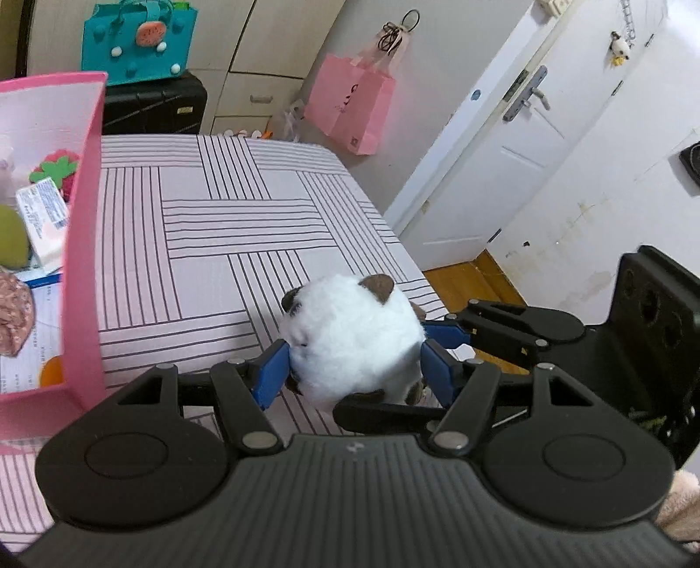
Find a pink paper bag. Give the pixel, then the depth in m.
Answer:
(350, 109), 0.939 m

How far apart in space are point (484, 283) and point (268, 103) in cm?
149.0

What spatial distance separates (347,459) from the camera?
52 millimetres

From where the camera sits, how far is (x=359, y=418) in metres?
0.139

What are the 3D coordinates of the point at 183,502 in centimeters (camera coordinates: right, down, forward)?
(-2.7, 3.8, 3.8)

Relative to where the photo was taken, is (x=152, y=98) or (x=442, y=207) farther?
(x=442, y=207)

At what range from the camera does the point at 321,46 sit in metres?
1.073

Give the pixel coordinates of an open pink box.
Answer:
(83,218)

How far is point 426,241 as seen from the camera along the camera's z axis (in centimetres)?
130.0

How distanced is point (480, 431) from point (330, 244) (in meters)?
0.310

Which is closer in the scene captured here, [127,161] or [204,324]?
[204,324]

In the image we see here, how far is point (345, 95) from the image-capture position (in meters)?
0.946

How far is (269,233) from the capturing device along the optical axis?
1.074 ft

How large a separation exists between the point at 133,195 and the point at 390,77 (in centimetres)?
81.9

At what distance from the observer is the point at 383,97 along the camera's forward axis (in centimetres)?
85.9

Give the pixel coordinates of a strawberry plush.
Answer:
[57,170]

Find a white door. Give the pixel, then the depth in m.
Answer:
(516, 144), 0.997 m

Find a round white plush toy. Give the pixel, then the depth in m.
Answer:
[350, 341], 0.144 m

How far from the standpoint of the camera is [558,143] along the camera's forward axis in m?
1.164

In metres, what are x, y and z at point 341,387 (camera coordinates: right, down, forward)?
(-0.005, 0.054, 0.142)

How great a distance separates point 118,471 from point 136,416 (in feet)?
0.062

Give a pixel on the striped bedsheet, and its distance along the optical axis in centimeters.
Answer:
(210, 209), 30.9 centimeters
